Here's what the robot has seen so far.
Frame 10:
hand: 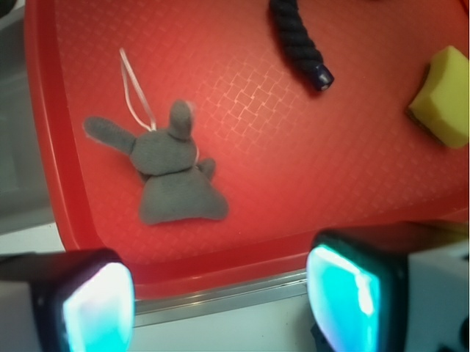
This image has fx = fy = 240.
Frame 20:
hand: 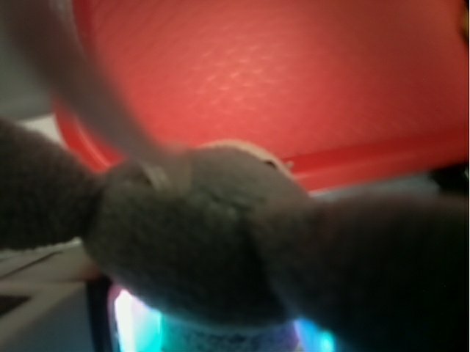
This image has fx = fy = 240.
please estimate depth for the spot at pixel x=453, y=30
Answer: 133 millimetres.
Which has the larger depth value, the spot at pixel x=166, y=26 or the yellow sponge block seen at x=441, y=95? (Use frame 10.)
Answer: The spot at pixel x=166, y=26.
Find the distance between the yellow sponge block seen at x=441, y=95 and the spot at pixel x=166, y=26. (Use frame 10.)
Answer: 186 millimetres.
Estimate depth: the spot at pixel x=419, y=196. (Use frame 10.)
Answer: 165 millimetres.
